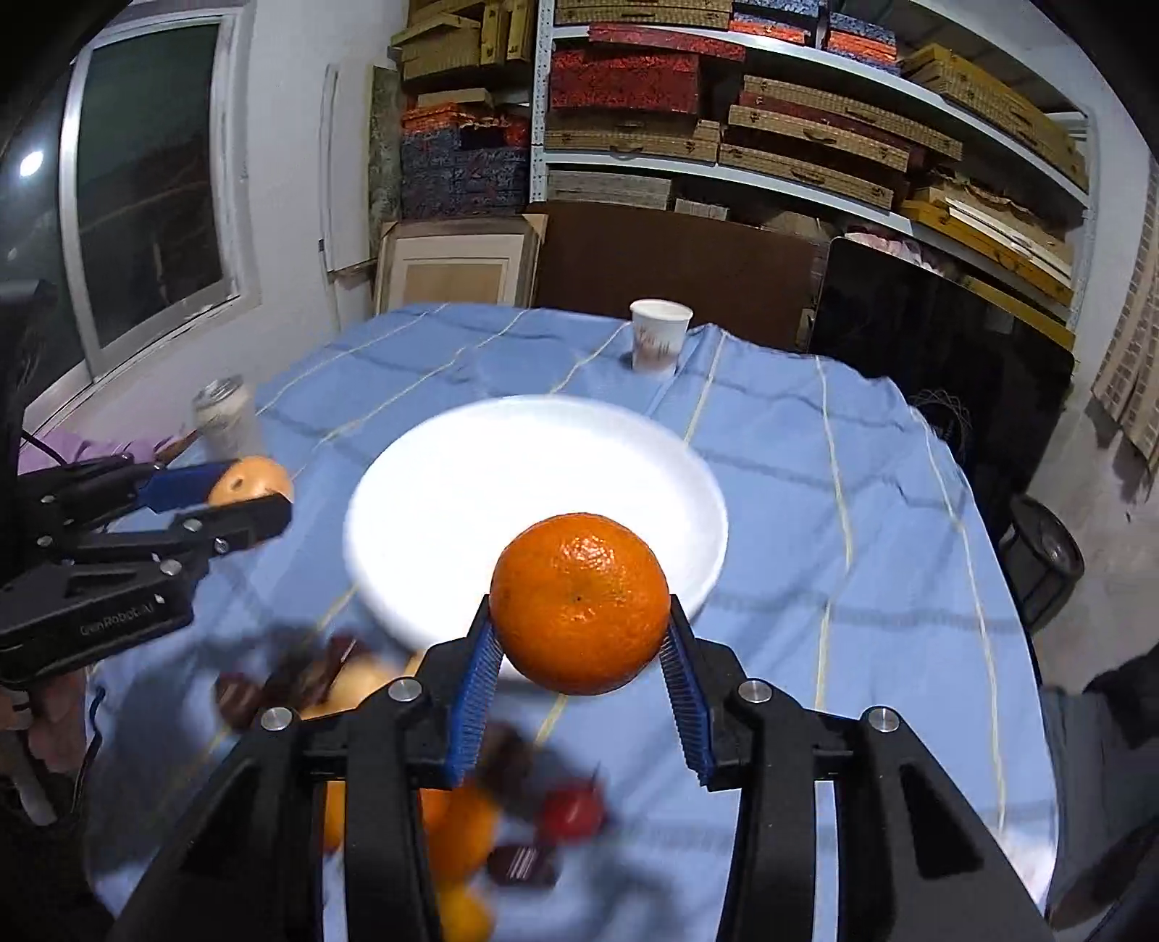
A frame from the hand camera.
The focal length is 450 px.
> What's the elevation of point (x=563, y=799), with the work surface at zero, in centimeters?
2.3
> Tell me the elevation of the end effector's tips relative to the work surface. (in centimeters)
11.8
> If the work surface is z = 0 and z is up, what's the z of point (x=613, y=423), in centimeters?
2.9
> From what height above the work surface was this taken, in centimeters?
23.0
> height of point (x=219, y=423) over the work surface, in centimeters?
6.6
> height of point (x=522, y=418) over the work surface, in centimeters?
2.6
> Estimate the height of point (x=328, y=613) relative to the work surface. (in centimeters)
0.0
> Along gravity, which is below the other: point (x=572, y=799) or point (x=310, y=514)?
point (x=310, y=514)
